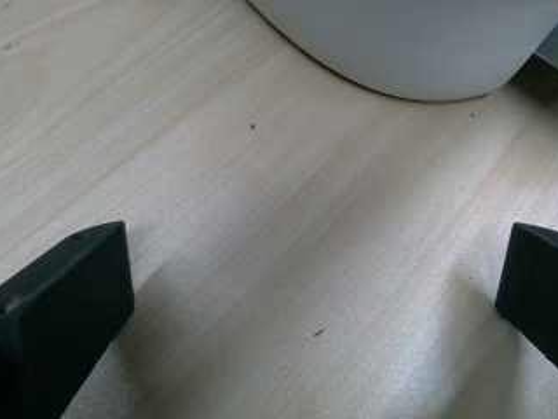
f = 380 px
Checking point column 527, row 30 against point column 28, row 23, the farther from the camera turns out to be point column 28, row 23.
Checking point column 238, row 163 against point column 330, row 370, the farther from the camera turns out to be point column 238, row 163.
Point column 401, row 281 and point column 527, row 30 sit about 7.2 centimeters from each other.
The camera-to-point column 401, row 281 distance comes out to 9.8 centimeters.
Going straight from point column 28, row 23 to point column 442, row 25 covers 15.0 centimeters.
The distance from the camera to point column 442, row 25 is 9.6 centimeters.
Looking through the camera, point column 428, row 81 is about 11.3 centimeters away.
